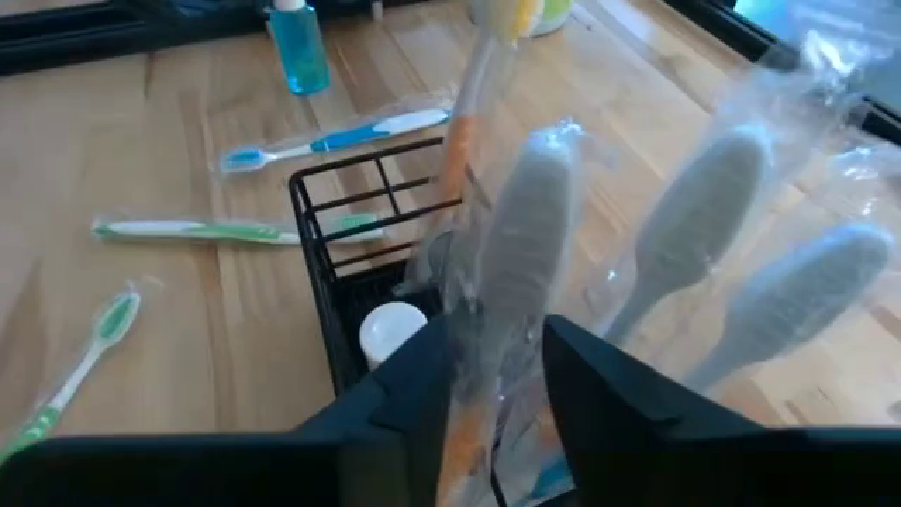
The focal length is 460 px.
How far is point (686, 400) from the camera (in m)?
0.065
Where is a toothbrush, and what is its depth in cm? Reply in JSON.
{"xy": [248, 159], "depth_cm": 32.7}
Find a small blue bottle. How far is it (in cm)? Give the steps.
Location: (296, 58)
Edge pixels: (278, 50), (322, 40)
Size in pixels = √((322 − 278)² + (50 − 40)²) = 45 px
Physical size ≈ 3.6 cm
Depth = focal length × physical size ÷ size in pixels = 460 × 3.6 ÷ 45 = 36.8 cm
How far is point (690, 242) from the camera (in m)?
0.078
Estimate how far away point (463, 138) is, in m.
0.175
